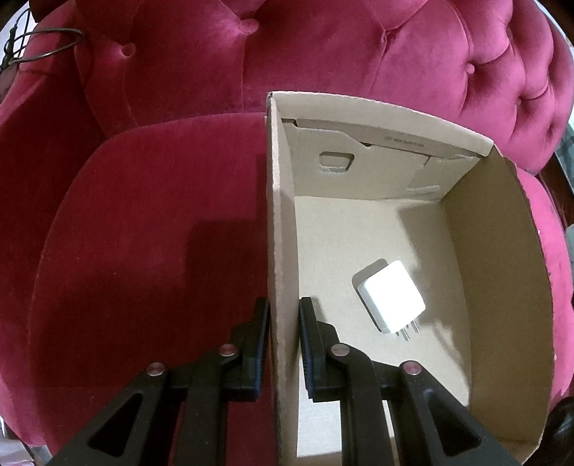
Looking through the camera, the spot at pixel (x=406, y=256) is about 21.5 cm away.
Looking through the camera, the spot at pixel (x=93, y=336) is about 15.0 cm away.
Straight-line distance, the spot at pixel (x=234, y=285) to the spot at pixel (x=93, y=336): 15.3 cm.
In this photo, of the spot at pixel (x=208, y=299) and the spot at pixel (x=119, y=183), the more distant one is the spot at pixel (x=119, y=183).
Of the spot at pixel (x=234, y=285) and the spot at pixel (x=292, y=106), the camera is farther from the spot at pixel (x=234, y=285).
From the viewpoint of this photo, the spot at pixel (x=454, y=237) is 22.4 cm away.
